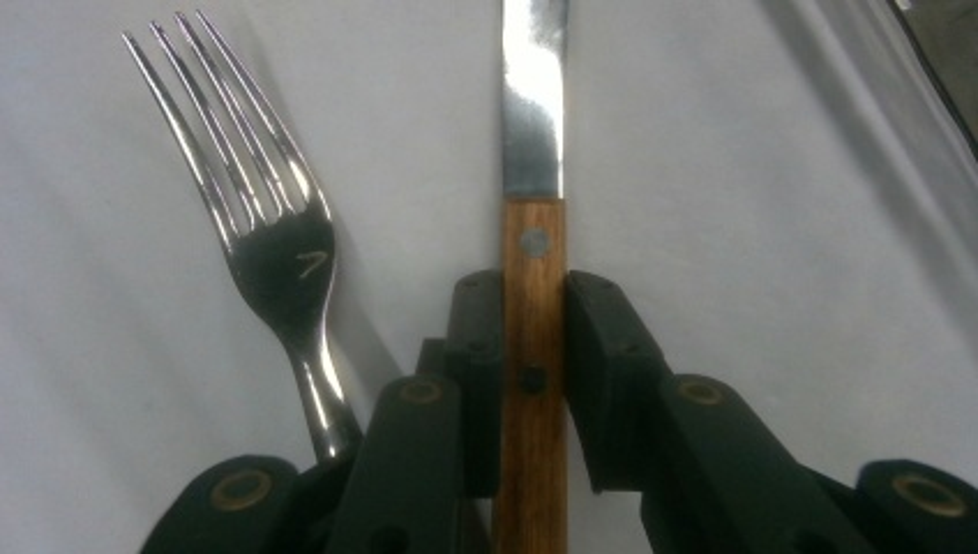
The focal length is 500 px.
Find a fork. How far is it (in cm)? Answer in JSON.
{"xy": [273, 225], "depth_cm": 10.7}
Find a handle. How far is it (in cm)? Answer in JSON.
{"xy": [531, 502], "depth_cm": 8.4}
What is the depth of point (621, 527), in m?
0.114
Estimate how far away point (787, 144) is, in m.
0.116
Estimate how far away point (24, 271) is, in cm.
10.8
